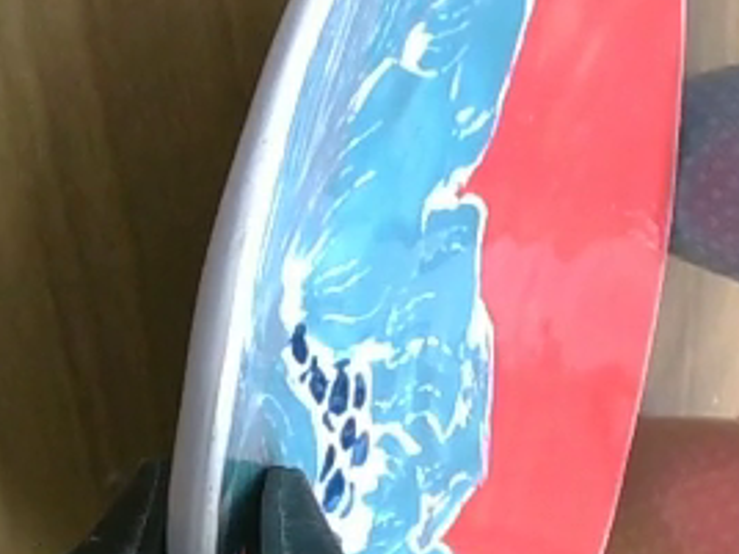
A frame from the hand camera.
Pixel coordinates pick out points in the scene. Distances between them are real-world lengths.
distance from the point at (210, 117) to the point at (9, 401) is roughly 57 mm
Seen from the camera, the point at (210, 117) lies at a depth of 180 mm.
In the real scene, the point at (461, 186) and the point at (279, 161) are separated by 104 mm, point to point.
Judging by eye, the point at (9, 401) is 157 mm from the camera.
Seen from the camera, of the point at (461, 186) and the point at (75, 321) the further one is the point at (461, 186).
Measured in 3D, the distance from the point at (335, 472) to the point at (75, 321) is 54 mm.
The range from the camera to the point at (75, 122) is 158 mm.
